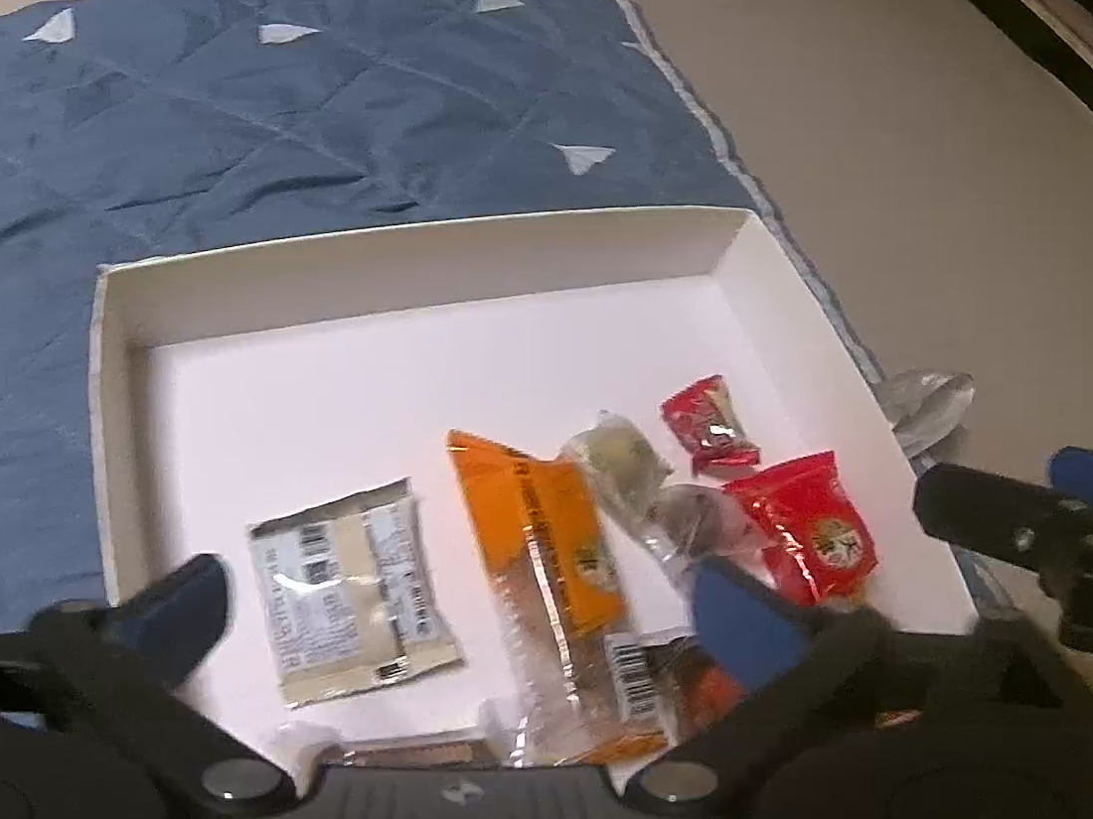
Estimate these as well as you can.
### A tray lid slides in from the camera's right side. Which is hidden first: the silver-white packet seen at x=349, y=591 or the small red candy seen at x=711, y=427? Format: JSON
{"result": "the small red candy"}

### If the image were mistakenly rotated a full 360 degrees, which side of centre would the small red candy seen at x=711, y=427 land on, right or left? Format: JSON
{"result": "right"}

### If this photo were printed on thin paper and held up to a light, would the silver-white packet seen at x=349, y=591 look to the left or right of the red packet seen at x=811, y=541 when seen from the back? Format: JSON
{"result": "right"}

